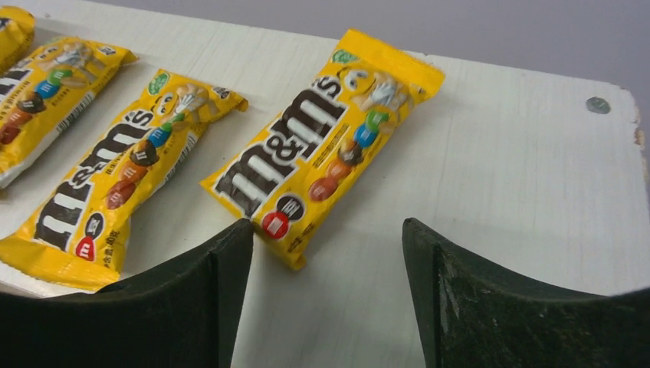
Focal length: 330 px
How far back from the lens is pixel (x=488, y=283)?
7.6 cm

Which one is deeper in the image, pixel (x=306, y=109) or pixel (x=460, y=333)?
pixel (x=306, y=109)

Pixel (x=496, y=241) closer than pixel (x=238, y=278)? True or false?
false

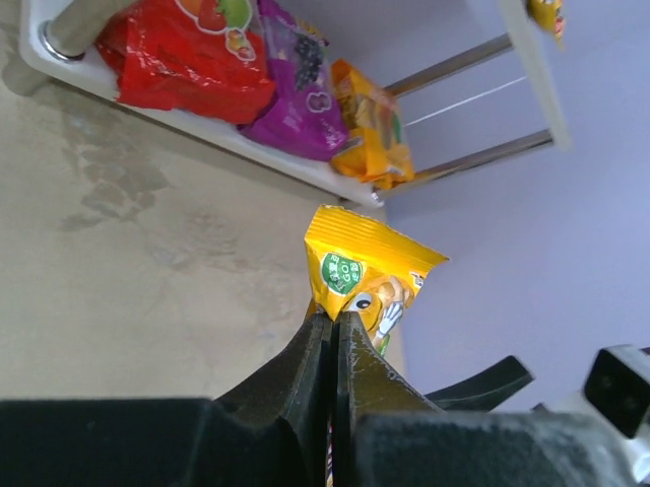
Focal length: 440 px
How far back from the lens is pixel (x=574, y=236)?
67.9 cm

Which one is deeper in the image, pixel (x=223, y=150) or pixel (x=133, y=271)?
pixel (x=223, y=150)

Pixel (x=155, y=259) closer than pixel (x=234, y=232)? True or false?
true

